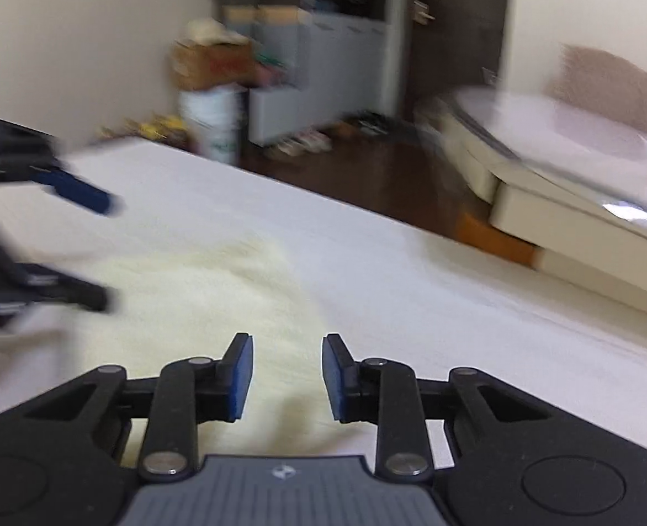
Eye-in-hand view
Find the depth of the white bucket at [212, 123]. [metres]
Answer: 1.98 metres
Figure out whether the dark door at [455, 12] or the spot at pixel [15, 104] is nearer the camera.
Answer: the spot at pixel [15, 104]
How far is the spot at pixel [58, 371] from where the picture was taken in metres?
Answer: 0.19 metres
From the camera's point of view, how much farther is the spot at pixel [281, 56] than the spot at pixel [428, 371] in metres?
Answer: 2.07 metres
Depth to the spot at pixel [80, 125], please. [metres]
Answer: 1.61 metres
distance camera the spot at pixel [131, 48]
[metres]
Answer: 1.67 metres
What is the depth value of the spot at pixel [436, 412] in metres?
Answer: 0.09 metres
